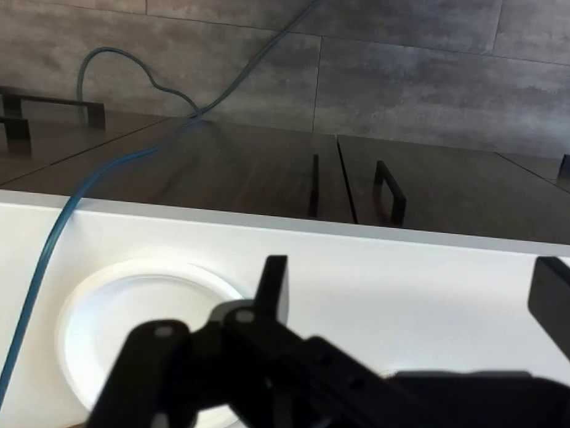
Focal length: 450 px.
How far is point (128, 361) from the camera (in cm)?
9.7
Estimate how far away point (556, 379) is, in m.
0.538
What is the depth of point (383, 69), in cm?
117.0
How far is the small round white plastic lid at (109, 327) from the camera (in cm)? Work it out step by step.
Real size ≈ 17.6 cm
Opposite edges: (60, 364), (193, 266)
Apparent size = √((193 − 60)² + (364 − 266)²) = 165 px
Depth = focal length × real size / apparent size = 450 × 17.6 / 165 = 48.0 cm
